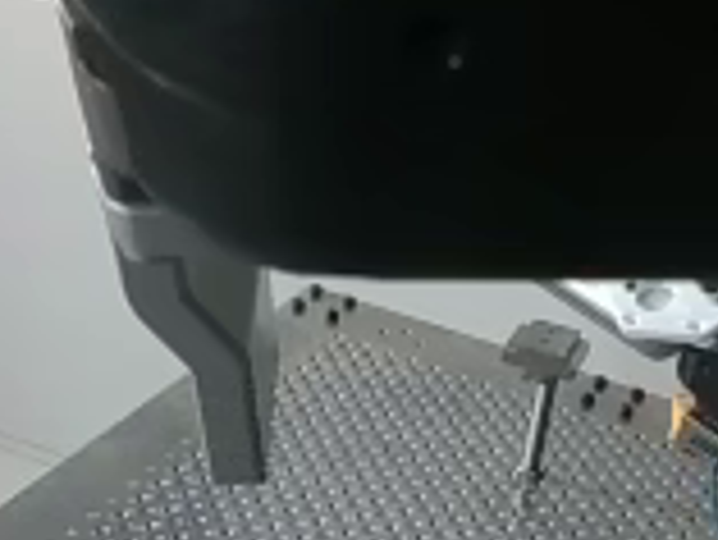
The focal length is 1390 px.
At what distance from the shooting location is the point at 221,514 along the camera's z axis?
83.0cm

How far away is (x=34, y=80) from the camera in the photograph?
70.19 inches

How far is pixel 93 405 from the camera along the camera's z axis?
194.7 centimetres

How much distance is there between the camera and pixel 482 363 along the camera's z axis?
1039mm

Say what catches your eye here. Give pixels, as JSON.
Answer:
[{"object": "clip post", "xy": [541, 391]}]

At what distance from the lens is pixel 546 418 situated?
2.906 feet

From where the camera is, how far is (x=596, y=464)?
3.037 feet

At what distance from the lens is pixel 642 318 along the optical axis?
617 mm

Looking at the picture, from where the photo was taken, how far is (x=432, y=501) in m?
0.864

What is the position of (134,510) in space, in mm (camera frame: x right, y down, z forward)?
(-133, 143, 824)
